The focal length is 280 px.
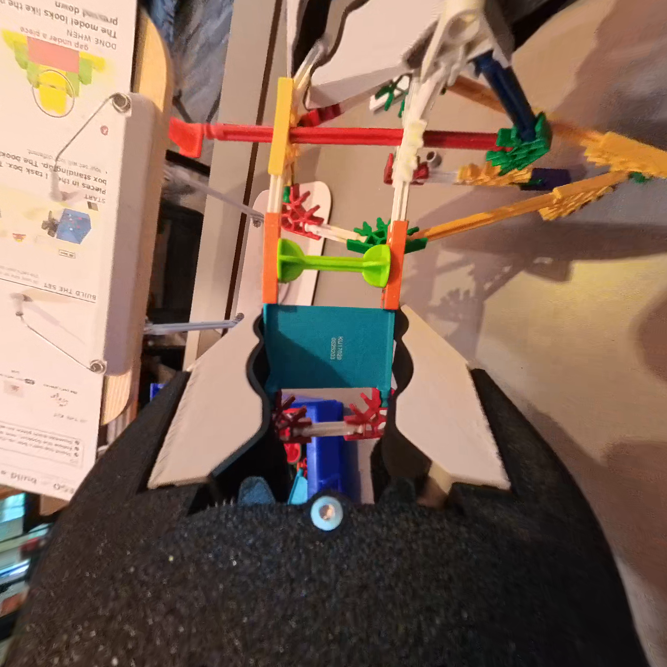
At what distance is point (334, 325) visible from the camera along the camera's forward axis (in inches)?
4.99

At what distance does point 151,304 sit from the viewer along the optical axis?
1.25 m

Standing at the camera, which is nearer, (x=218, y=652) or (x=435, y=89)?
(x=218, y=652)

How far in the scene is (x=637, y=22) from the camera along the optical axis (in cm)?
14.3

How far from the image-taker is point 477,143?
0.388 feet

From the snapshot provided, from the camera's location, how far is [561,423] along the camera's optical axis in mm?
159

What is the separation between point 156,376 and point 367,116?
6.290 feet

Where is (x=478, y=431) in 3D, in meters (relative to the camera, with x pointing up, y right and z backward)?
(-0.025, 0.037, -0.070)

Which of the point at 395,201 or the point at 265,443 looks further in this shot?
the point at 395,201

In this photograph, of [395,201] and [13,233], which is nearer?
[395,201]

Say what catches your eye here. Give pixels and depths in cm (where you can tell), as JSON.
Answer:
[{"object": "board", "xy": [54, 216], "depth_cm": 21.8}, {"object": "blue bin", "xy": [324, 444]}, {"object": "teal panel", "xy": [317, 346], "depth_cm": 12.7}, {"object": "bench", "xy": [541, 361], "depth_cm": 16.7}, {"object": "rod model", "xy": [361, 133], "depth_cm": 11.4}]

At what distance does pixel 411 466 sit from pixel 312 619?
0.04m

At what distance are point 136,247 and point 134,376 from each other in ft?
0.37

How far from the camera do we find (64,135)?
20.6 cm

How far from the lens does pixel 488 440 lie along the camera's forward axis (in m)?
0.07

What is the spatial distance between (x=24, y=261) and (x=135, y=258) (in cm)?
9.2

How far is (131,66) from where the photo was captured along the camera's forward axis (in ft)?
0.64

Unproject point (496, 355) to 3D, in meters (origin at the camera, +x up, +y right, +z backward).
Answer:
(-0.014, 0.107, -0.184)
